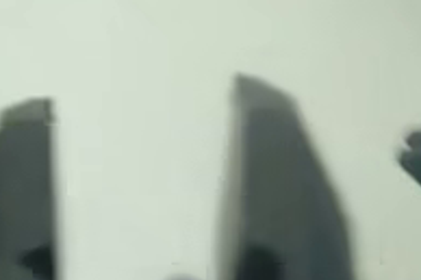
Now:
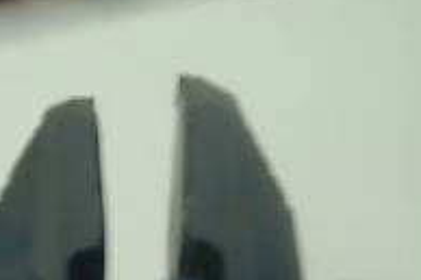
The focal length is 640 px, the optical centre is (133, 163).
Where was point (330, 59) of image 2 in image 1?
[166, 29]
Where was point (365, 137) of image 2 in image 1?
[184, 117]
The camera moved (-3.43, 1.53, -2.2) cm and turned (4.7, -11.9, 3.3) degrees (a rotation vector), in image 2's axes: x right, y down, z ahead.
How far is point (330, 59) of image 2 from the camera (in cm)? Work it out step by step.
Match in image 1: (166, 29)
Lens distortion: small
With the camera's turn undone = (166, 29) rotated by (-4.7, 11.9, -3.3) degrees = (295, 74)
Shift in x = 295 - 330 = -35 px
Pixels from centre = 295 - 133 = 162 px
Depth = (focal length · move right - pixels from centre · move ahead) / shift = (640 · (-3.43) - 162 · (-2.2)) / (-35) = (-2195.2 - (-356.4)) / (-35) = -1838.8 / (-35) = 52.5 cm
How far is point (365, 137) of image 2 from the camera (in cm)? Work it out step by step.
Match in image 1: (184, 117)
Lens distortion: small
With the camera's turn undone = (184, 117) rotated by (-4.7, 11.9, -3.3) degrees = (320, 162)
Shift in x = 320 - 365 = -45 px
Pixels from centre = 320 - 133 = 187 px
Depth = (focal length · move right - pixels from centre · move ahead) / shift = (640 · (-3.43) - 187 · (-2.2)) / (-45) = (-2195.2 - (-411.4)) / (-45) = -1783.8 / (-45) = 39.6 cm
